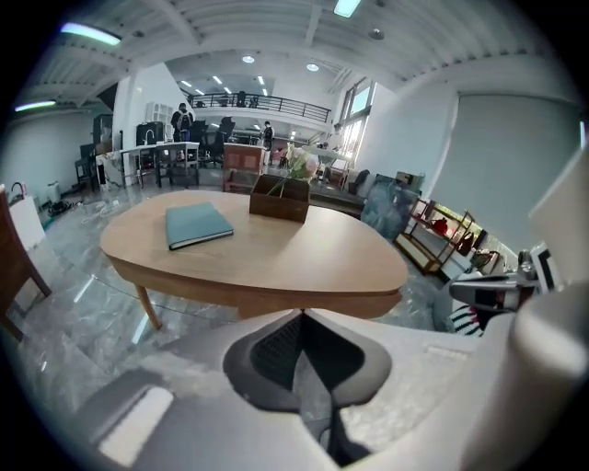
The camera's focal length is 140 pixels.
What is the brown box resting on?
The brown box is resting on the light wooden table.
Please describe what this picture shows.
A fisheye view from above a dark gripper shows a light wooden table holding a book and a brown box, set in a spacious room with a grey marbled floor, desks and an upper level behind a railing.
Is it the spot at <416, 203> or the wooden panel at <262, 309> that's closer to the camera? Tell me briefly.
The wooden panel at <262, 309> is closer to the camera.
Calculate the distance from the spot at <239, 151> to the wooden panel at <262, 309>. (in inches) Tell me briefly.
About 87.3 inches.
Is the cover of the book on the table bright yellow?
No, it is blue-green.
